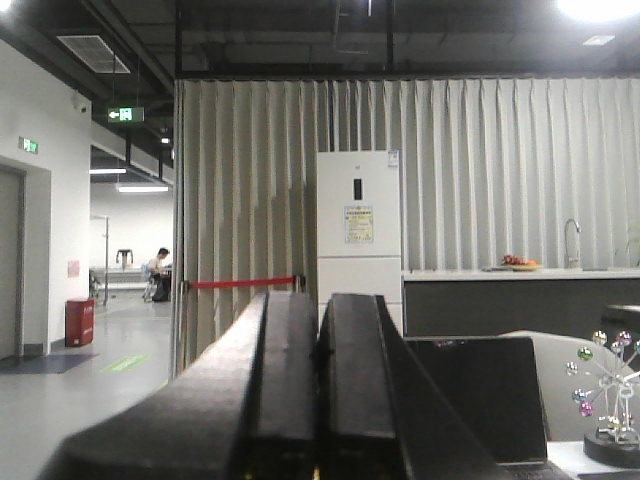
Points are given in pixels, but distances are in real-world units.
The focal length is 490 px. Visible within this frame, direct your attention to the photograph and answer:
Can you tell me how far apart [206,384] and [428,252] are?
168.64 inches

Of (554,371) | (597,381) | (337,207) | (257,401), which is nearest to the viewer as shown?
(257,401)

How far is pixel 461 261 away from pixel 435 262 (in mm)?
222

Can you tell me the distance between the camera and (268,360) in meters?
0.088

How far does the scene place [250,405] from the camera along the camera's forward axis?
75 millimetres

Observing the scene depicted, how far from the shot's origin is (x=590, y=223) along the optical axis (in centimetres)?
421.6

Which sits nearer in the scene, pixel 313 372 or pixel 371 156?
pixel 313 372

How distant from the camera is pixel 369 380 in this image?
0.270 feet

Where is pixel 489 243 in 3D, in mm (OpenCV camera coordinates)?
(1451, 222, 4237)

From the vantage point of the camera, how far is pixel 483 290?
11.901 feet

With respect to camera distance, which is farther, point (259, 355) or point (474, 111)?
point (474, 111)

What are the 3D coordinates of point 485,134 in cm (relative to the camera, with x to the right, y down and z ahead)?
(143.5, -72.6, 429.6)

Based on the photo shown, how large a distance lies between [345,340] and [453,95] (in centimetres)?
454.6

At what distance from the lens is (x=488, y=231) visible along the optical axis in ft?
13.920

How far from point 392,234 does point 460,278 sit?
62.8 cm

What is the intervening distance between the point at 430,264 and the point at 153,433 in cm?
429.7

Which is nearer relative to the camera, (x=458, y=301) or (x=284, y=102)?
(x=458, y=301)

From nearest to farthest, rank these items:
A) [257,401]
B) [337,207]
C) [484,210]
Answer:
[257,401], [337,207], [484,210]

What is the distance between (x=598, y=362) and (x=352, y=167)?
2547mm

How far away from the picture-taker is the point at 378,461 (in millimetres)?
71

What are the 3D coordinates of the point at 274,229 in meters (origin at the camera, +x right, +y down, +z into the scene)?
(-0.404, 0.102, 4.262)

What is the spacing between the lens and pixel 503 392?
0.869 meters

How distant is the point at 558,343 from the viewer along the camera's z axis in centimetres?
119.5
